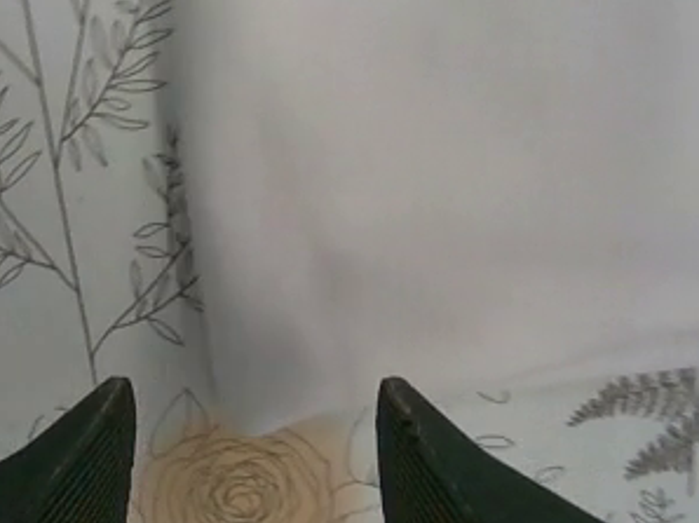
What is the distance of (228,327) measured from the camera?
0.601 ft

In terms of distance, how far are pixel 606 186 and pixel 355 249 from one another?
53 millimetres

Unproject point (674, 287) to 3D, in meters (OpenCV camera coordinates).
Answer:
(0.068, 0.006, 0.200)

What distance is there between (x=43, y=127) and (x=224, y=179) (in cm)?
3.5

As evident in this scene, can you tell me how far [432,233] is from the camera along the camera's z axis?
7.39 inches

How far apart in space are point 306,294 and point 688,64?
89mm

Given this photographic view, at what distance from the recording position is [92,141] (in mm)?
171

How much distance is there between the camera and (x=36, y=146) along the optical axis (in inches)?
6.67

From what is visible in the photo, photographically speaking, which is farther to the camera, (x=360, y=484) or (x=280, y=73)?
(x=360, y=484)

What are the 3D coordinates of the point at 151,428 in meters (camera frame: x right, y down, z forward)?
(-0.040, 0.034, 0.185)

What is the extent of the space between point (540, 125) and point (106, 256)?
8.9 centimetres

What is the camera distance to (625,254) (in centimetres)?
19.7

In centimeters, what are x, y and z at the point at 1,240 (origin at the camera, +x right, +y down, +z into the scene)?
(-6.7, -0.4, 17.2)

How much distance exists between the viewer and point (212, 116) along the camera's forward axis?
174 mm

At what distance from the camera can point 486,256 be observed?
0.19m

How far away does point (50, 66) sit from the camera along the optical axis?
0.549ft

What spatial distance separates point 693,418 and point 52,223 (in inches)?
5.60

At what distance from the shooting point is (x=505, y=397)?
0.20 m

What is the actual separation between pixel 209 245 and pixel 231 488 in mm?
52

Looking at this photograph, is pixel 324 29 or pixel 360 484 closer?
pixel 324 29

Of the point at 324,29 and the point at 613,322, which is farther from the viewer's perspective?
the point at 613,322
